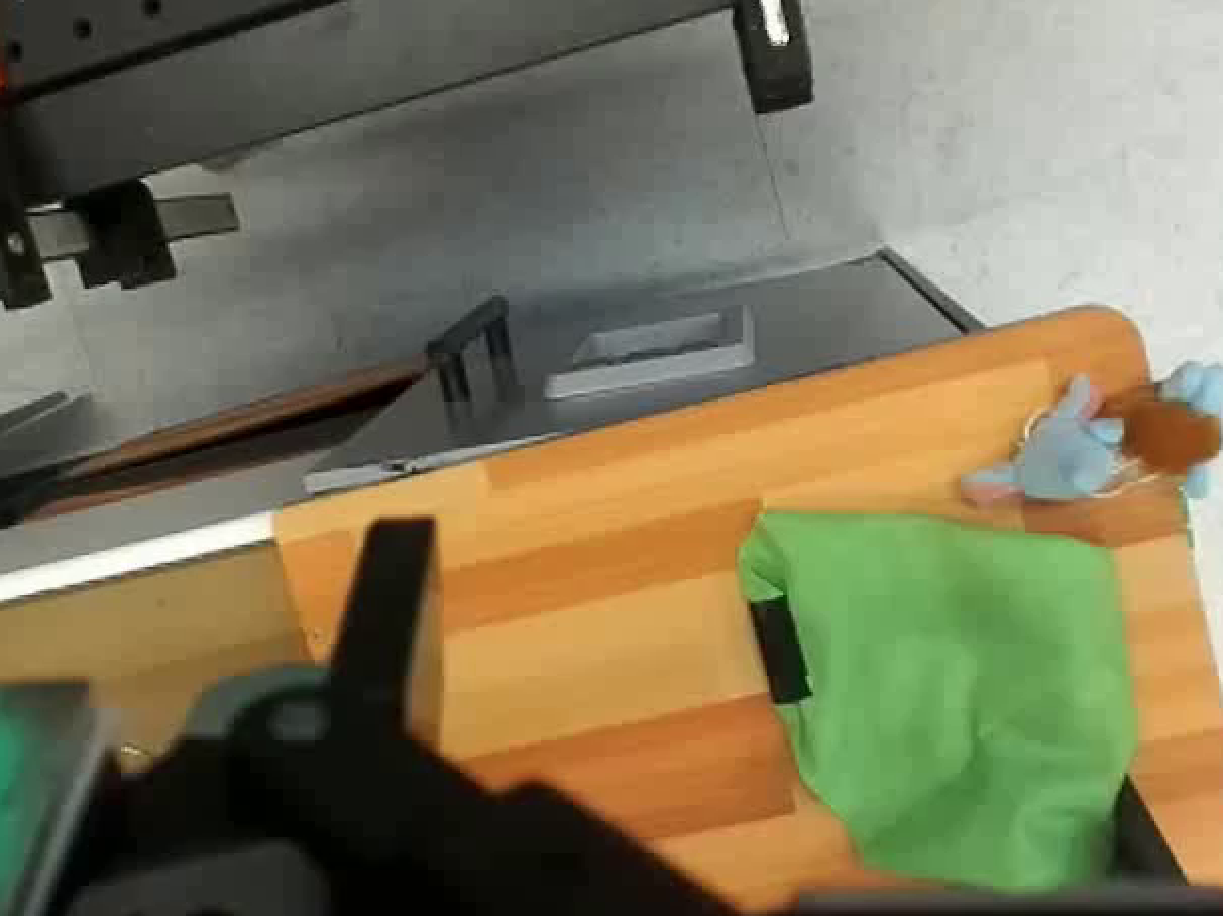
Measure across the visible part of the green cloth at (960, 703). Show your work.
Real size ≈ 13.7 cm
Edges: (807, 699), (1132, 709)
Size in the image = √((1132 - 807)² + (709 - 699)²) = 325 px
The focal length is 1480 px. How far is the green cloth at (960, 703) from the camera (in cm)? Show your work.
Distance from the camera = focal length · real size / size in the image = 1480 · 13.7 / 325 = 62.4 cm
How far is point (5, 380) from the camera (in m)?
1.28
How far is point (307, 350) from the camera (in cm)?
125.7
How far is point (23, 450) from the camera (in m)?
1.26
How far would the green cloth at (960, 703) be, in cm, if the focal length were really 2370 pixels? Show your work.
Distance from the camera = focal length · real size / size in the image = 2370 · 13.7 / 325 = 99.9 cm
